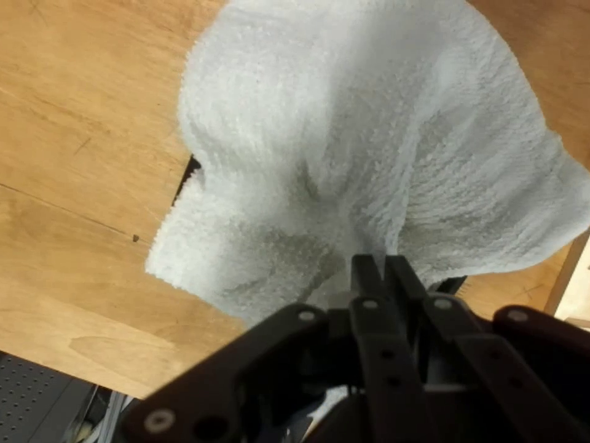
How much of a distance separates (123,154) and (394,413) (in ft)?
0.966

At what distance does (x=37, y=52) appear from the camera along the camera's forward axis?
29.9 centimetres

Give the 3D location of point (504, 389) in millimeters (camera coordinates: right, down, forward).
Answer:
(38, 30, 81)

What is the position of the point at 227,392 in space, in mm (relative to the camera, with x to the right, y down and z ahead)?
(-13, 33, 87)

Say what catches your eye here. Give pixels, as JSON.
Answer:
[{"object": "white towel", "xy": [298, 123]}]

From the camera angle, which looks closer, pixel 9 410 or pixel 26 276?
pixel 26 276

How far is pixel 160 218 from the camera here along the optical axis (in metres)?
0.339

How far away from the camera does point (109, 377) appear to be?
0.393m

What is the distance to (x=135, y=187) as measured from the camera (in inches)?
13.05

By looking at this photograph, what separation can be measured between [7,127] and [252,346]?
30.3 centimetres

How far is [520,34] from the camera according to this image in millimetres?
288

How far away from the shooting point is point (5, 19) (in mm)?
293

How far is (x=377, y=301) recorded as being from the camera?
0.401 feet

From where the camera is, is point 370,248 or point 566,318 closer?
point 370,248

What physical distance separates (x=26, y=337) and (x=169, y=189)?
18.7cm

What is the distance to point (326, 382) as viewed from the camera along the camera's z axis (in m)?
0.118

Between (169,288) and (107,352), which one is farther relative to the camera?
(107,352)

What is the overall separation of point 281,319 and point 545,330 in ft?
0.208
